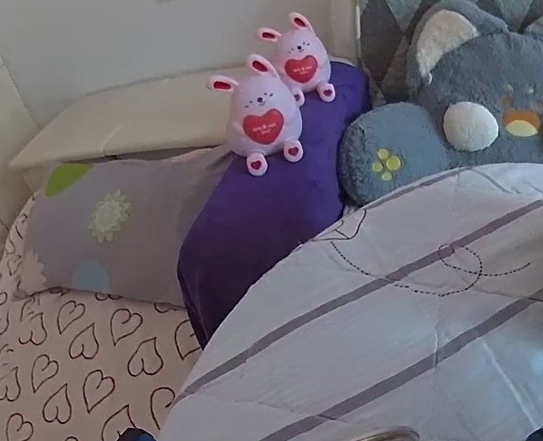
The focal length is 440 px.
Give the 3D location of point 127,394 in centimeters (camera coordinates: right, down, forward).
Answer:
(-27.9, 30.9, 74.3)

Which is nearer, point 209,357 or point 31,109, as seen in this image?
point 209,357

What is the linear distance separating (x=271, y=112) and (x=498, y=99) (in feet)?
1.298

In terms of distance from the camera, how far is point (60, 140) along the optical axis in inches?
50.31

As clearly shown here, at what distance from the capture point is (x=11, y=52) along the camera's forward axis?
147.7 cm

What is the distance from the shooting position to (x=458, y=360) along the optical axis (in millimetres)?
211

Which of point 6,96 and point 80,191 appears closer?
point 80,191

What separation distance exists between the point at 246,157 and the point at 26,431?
70.5 cm

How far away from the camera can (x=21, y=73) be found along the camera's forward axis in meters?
1.544

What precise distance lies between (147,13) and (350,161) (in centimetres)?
90.9

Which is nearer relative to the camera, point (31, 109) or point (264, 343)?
point (264, 343)

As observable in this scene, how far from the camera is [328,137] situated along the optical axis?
71.0cm

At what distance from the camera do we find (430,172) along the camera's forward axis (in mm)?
731

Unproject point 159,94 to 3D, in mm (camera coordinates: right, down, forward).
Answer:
(-345, -392, 1283)

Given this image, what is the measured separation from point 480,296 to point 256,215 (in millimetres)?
372

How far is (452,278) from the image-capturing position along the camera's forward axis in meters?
0.252

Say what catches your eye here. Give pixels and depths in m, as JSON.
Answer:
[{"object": "round covered table", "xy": [418, 337], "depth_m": 0.228}]

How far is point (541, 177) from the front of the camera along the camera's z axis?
302 mm
